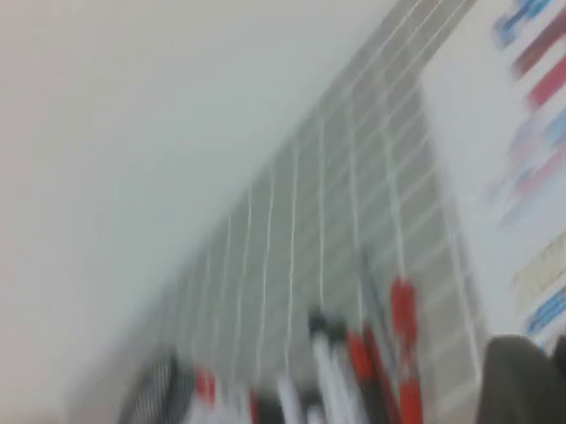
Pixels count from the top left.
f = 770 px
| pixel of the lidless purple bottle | not in view |
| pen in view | 1 |
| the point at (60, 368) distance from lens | 0.962 m |
